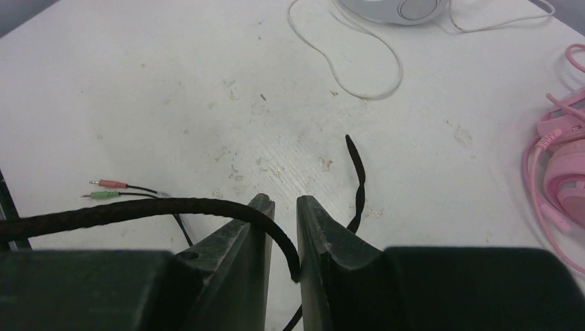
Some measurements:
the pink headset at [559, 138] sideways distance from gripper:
right by 25.8 centimeters
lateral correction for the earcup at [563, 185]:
right
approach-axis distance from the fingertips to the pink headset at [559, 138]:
11.7 centimeters
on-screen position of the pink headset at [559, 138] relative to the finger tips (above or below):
above
